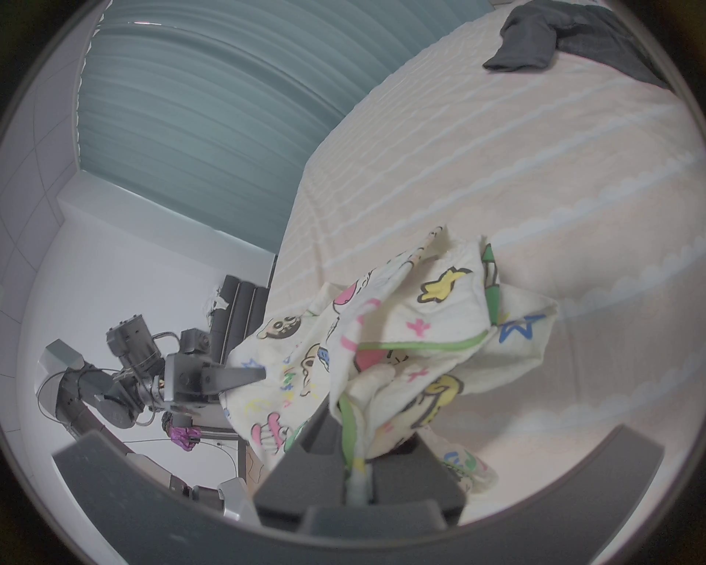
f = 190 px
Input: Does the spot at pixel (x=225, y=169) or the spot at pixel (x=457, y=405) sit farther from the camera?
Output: The spot at pixel (x=225, y=169)
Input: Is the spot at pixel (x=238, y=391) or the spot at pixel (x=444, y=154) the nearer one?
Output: The spot at pixel (x=238, y=391)
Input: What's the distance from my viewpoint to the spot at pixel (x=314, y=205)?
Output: 58.2cm
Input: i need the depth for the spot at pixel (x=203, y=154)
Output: 108.2cm
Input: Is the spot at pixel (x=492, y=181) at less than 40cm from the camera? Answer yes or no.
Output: Yes
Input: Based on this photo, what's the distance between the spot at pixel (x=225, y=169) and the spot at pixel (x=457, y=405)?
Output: 191.0cm
